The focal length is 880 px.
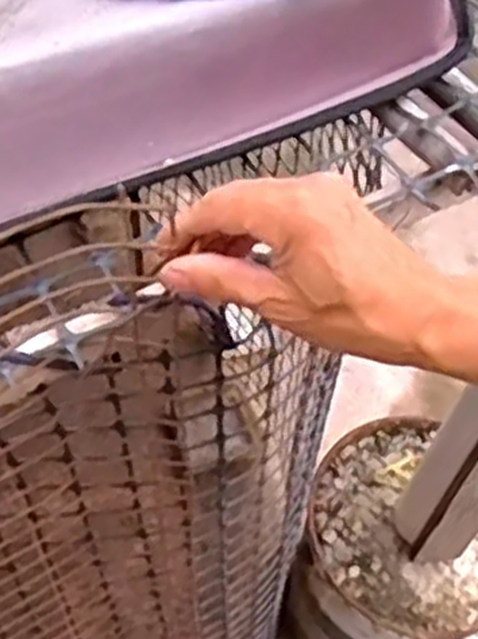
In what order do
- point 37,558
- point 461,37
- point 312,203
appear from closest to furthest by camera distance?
1. point 312,203
2. point 461,37
3. point 37,558

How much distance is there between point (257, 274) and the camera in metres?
0.406

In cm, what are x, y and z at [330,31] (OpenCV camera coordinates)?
(5.7, -18.1, 55.9)

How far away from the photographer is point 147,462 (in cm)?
60.8

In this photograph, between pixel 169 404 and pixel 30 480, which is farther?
pixel 30 480

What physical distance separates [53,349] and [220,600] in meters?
0.464

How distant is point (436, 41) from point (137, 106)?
0.221 metres

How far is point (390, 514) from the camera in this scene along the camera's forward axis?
3.694 ft

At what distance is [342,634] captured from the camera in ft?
3.856

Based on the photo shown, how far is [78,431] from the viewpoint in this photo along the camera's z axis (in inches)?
22.71

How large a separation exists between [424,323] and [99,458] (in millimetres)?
295

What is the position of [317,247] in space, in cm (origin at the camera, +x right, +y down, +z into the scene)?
(3.4, -3.1, 38.5)

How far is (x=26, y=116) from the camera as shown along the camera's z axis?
0.496 metres

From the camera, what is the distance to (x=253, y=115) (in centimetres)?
54.8

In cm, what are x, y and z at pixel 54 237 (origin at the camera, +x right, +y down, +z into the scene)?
(-10.8, -4.8, 51.3)

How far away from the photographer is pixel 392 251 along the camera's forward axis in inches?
15.71

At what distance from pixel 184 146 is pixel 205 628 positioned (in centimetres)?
54.7

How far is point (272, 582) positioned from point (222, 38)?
613mm

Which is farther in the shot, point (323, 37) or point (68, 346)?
point (323, 37)

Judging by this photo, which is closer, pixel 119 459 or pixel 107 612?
pixel 119 459

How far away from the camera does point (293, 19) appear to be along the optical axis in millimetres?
546

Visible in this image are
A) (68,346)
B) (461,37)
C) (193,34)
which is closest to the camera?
(68,346)

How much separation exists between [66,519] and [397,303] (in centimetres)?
37.2
